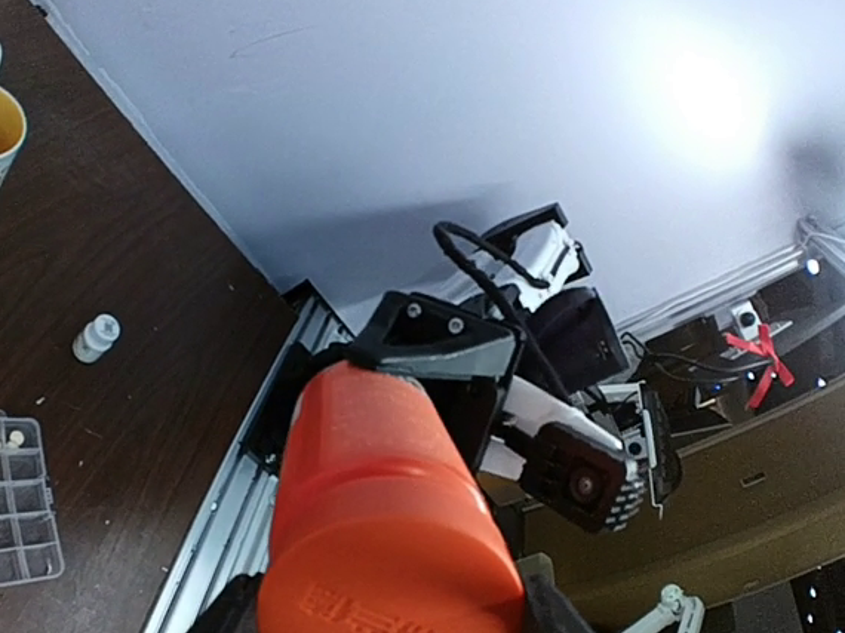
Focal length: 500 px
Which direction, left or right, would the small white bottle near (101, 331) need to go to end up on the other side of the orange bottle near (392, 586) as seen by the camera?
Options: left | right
right

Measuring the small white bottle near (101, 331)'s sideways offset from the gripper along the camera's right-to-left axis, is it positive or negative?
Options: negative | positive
positive

